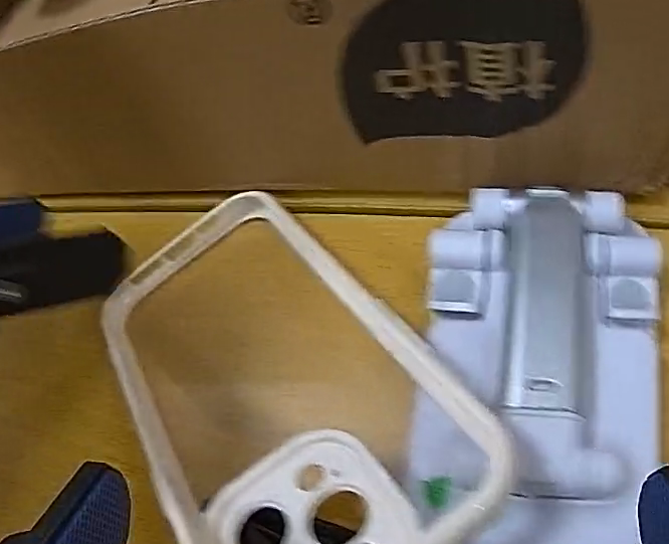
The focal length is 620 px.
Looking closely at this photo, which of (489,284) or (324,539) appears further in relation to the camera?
(489,284)

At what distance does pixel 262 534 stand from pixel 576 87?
0.14 meters

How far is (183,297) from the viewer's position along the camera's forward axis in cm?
21.8

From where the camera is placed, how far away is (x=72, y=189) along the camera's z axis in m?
0.25

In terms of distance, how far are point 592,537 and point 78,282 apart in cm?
15.1

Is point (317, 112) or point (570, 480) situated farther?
point (317, 112)

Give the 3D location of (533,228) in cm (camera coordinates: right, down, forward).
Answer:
(5.6, -1.2, 16.7)

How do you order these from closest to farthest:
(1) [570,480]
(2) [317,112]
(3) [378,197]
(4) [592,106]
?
(1) [570,480]
(4) [592,106]
(2) [317,112]
(3) [378,197]

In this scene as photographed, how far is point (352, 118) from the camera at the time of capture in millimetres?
179

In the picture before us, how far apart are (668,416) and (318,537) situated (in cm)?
10.1

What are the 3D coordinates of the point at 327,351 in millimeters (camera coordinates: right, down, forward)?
(-2, 25, 191)

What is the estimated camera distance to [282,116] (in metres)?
0.19

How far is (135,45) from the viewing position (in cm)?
17.0

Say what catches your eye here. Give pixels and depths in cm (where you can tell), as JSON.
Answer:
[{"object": "white folding phone stand", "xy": [543, 367], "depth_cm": 14.5}, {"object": "cardboard box", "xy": [294, 77], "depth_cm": 17.0}, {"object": "cream phone case", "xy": [294, 438]}]

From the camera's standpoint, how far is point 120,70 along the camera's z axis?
18.1cm

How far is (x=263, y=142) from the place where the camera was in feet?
0.65

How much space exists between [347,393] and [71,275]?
8.8 cm

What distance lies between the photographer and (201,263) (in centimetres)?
22.4
